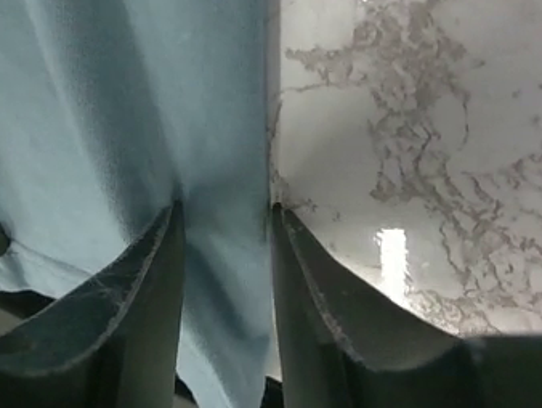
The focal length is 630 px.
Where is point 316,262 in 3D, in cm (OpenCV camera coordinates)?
(0.8, 1.0, 10.8)

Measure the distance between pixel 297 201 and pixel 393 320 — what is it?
0.065 metres

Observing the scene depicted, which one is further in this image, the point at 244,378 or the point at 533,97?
the point at 244,378

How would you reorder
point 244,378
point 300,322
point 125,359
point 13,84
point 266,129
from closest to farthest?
point 125,359 < point 300,322 < point 266,129 < point 13,84 < point 244,378

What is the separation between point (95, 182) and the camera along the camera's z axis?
6.58 inches

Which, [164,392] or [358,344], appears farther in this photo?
[164,392]

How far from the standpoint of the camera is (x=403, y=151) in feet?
0.405

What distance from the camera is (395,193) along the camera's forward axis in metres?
0.131

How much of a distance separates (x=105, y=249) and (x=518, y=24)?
13.6 cm

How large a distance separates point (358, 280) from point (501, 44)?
0.044m

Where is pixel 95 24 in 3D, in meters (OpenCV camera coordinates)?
(-0.039, -0.040, 0.134)

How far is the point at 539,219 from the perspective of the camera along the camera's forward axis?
118 millimetres

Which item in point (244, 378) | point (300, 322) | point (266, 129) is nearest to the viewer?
point (300, 322)

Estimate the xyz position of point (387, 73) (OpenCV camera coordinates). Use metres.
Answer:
(0.021, -0.024, 0.114)

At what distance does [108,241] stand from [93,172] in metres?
0.031

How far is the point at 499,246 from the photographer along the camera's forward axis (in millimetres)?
126

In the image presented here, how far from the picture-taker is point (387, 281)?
0.486 feet

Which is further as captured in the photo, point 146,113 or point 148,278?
point 146,113

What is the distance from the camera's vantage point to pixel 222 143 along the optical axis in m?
0.141

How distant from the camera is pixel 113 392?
0.063 meters

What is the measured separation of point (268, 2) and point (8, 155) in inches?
4.35

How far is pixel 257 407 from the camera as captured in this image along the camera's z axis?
0.201 meters
